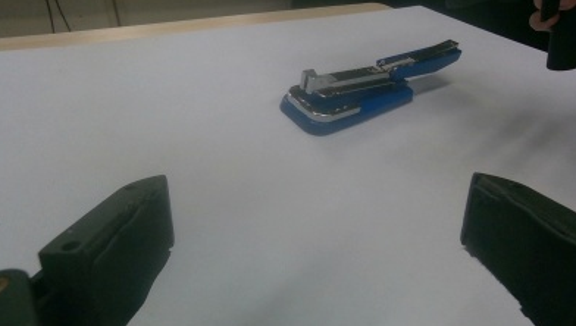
Input: Which is nearest the camera out of the spot at pixel [454, 218] and the stapler near [366, 91]?
Output: The spot at pixel [454, 218]
Input: Which would the camera see as farther away: the spot at pixel [500, 272] or the spot at pixel [431, 250]?
Output: The spot at pixel [431, 250]
Input: Between the spot at pixel [541, 127] and the spot at pixel [110, 310], which is at greater depth?
Output: The spot at pixel [541, 127]
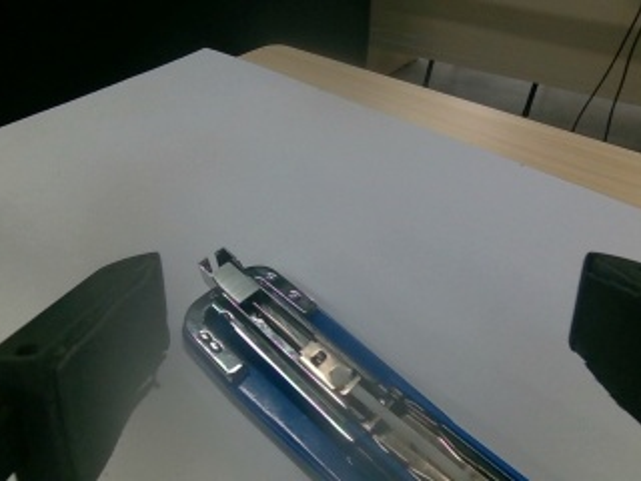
Input: Which is nearest the camera out of the stapler near [325, 391] and the spot at pixel [493, 459]?
Output: The spot at pixel [493, 459]
Input: Which would the camera see as farther away: the spot at pixel [589, 401] or the spot at pixel [139, 45]?
Output: The spot at pixel [139, 45]
Input: Between the spot at pixel [605, 435] and the spot at pixel [67, 69], which is at greater depth?
Output: The spot at pixel [67, 69]
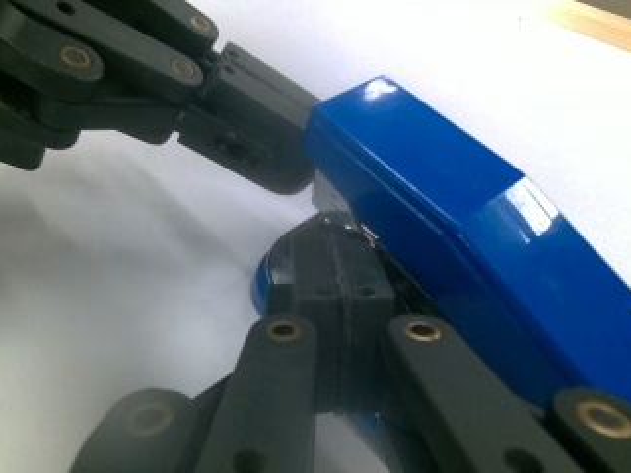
Input: Which is nearest the camera out of the blue stapler near [480, 227] and the spot at pixel [12, 272]?
Output: The blue stapler near [480, 227]
Input: Which would the camera see as farther away: the spot at pixel [288, 162] or the spot at pixel [135, 81]?
Output: The spot at pixel [288, 162]
Input: Between the spot at pixel [292, 205] and the spot at pixel [46, 138], which is at greater depth?
Output: The spot at pixel [292, 205]
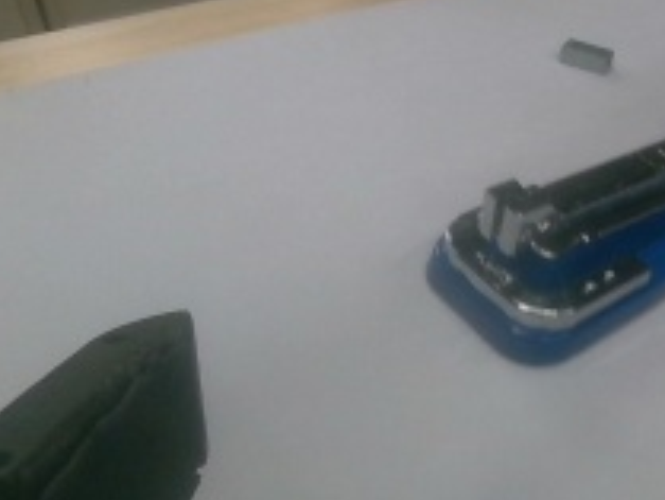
Input: Which is nearest the camera out of the spot at pixel [367, 329] and the staples near [587, 55]?
Output: The spot at pixel [367, 329]
Input: Which would the camera see as farther away: the spot at pixel [587, 348] or the spot at pixel [637, 492]?
Output: The spot at pixel [587, 348]
Input: Between the stapler near [625, 234] and the spot at pixel [68, 415], which is at greater depth?
Output: The stapler near [625, 234]
